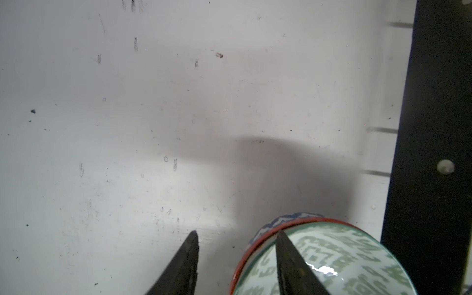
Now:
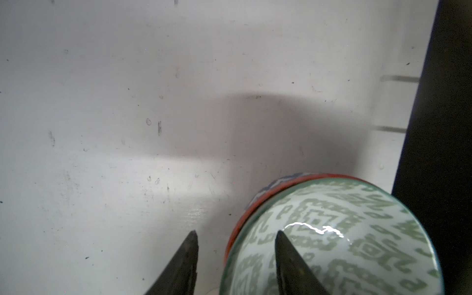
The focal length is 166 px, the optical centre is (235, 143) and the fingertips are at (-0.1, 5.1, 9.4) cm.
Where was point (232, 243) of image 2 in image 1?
[238, 276]
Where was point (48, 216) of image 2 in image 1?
[66, 240]
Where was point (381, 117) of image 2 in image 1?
[369, 162]
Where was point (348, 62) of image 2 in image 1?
[338, 115]
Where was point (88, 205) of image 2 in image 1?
[104, 232]
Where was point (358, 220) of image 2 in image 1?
[351, 260]
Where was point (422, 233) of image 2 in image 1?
[406, 278]
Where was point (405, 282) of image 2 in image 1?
out of view
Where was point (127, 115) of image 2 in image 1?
[148, 152]
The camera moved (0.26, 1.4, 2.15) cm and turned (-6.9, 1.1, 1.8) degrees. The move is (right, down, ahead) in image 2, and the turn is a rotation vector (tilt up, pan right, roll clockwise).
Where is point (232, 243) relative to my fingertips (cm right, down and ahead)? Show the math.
Match in image 1: (238, 276)
Lens distortion: small
Without the rotation = (238, 276) rotated by (6.9, -1.1, -1.8) degrees = (238, 246)
Parallax in x = 238 - 232 = 6 px, too small to triangulate
Depth: about 10.1 cm
Right of the camera: about -0.2 cm
Down from the camera: about 5.7 cm
Offset = (right, down, depth) - fingertips = (-0.2, 5.7, 10.1) - (-0.1, 5.1, 9.4) = (-0.1, 0.6, 0.7) cm
Between the fingers? yes
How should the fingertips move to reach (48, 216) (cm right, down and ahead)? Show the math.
Match in image 1: (66, 240)
Lens distortion: small
Without the rotation = (66, 240) rotated by (6.9, -1.1, -1.8) degrees = (73, 221)
Parallax in x = 73 - 48 = 25 px
Pixels from centre = 73 - 235 = -162 px
Depth = (focal length * move right - pixels from centre * move ahead) / parallax = (166 * 0.26 - (-162) * 2.15) / 25 = (43.16 - (-348.3)) / 25 = 391.46 / 25 = 15.7 cm
Right of the camera: about -17.7 cm
Down from the camera: about 6.4 cm
Offset = (right, down, depth) - fingertips = (-17.7, 6.4, 15.7) - (-0.1, 5.1, 9.4) = (-17.6, 1.3, 6.3) cm
Between the fingers? no
